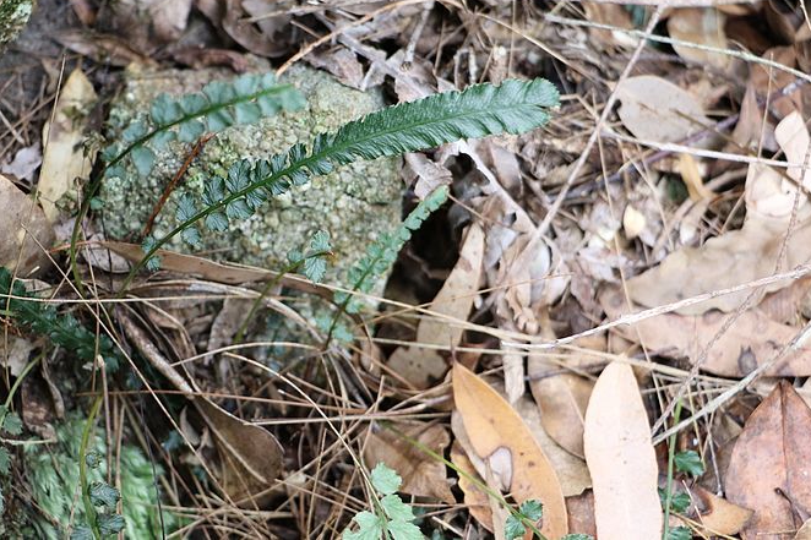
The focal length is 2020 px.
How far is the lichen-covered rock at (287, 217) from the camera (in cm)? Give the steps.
Opposite edges: (101, 187), (403, 185)
Real span ≈ 14.2 cm
Span in the image = √((403 - 101)² + (187 - 185)²) = 302 px
Distance from the camera = focal length × real span / span in the image = 2020 × 14.2 / 302 = 95.0 cm
